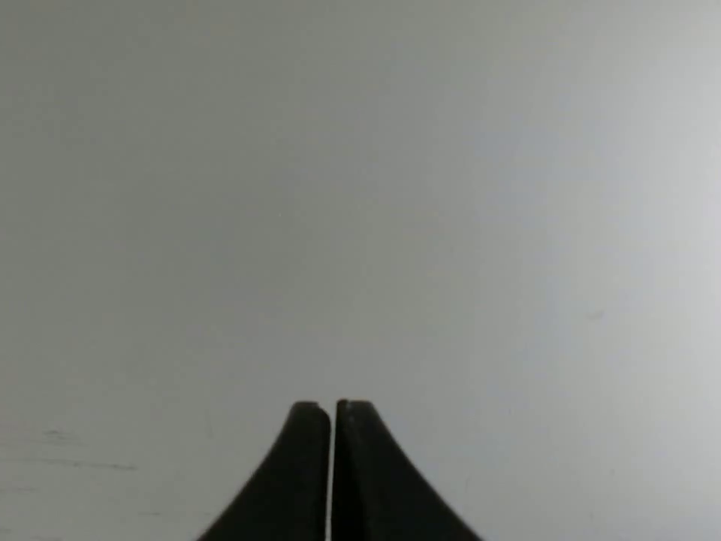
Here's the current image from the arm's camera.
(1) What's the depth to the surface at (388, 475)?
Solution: 8.8 centimetres.
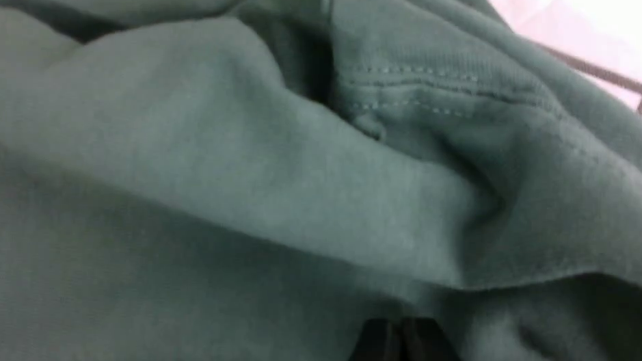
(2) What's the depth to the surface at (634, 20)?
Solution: 14.2 centimetres.
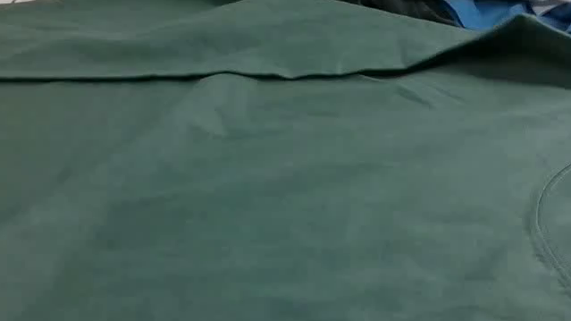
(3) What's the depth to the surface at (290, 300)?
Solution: 36.3 centimetres.
